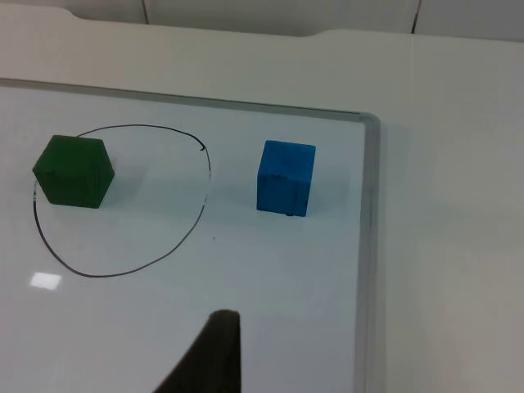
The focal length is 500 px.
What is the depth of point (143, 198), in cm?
50.8
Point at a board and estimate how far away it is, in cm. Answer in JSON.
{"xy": [77, 333], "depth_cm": 41.2}
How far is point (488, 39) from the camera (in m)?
0.713
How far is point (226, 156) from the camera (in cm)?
55.0
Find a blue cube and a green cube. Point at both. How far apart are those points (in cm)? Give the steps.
Blue cube: pixel (286, 164), depth ≈ 46.6 cm
Green cube: pixel (74, 171), depth ≈ 46.0 cm
Offset in the image plane ≈ 19.6 cm
Depth offset = 46.6 - 46.0 = 0.6 cm
Straight-line distance = sqrt(offset in the image plane^2 + depth offset^2) = sqrt(19.6^2 + 0.6^2) = 19.6 cm
